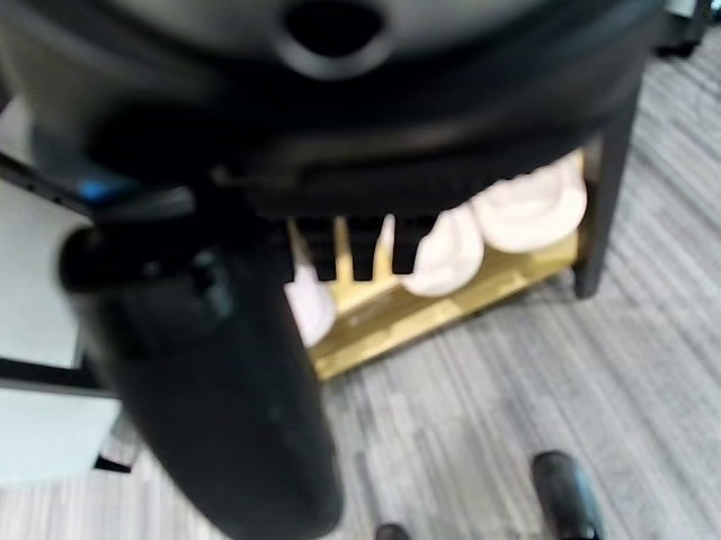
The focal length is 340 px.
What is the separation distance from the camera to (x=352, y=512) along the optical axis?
581 mm

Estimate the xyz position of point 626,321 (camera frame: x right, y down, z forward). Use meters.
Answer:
(0.383, 0.058, 0.475)

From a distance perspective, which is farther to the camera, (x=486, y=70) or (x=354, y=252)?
(x=354, y=252)

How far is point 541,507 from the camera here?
0.457 metres

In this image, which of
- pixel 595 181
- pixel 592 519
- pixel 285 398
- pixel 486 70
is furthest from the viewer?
pixel 592 519

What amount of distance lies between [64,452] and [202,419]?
2.909ft

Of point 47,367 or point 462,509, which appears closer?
point 47,367

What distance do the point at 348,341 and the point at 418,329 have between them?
5.05 inches

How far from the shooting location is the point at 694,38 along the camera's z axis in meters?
0.512

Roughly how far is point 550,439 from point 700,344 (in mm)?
230

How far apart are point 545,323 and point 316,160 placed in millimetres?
567

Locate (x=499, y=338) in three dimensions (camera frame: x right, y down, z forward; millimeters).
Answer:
(231, 94, 548)

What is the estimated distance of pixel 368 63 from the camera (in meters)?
0.039

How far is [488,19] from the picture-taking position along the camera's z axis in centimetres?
3.7

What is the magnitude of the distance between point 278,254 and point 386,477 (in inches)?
24.01

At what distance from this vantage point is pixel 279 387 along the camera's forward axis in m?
0.061

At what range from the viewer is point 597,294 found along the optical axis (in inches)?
19.75

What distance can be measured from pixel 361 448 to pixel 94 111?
652 millimetres

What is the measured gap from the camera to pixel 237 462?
62mm

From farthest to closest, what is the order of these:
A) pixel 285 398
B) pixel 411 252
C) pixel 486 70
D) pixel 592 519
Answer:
pixel 592 519 > pixel 411 252 > pixel 285 398 > pixel 486 70

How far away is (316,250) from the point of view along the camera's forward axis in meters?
0.119

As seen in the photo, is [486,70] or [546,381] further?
[546,381]

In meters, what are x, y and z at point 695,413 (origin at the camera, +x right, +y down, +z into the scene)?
(0.427, 0.168, 0.413)
